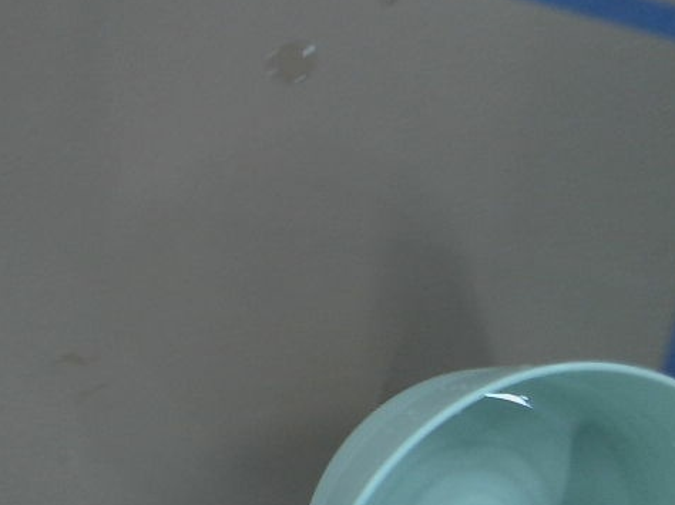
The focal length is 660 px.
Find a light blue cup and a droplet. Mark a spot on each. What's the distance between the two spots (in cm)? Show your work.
Light blue cup: pixel (560, 480), depth ≈ 20.4 cm
Droplet: pixel (291, 61), depth ≈ 19.5 cm
Offset across the image ≈ 15.2 cm
Depth offset = 20.4 - 19.5 = 0.9 cm
Total distance = √(offset across the image² + depth offset²) = √(15.2² + 0.9²) = 15.2 cm
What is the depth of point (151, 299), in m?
0.199
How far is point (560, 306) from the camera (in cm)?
22.4
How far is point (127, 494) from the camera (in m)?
0.208
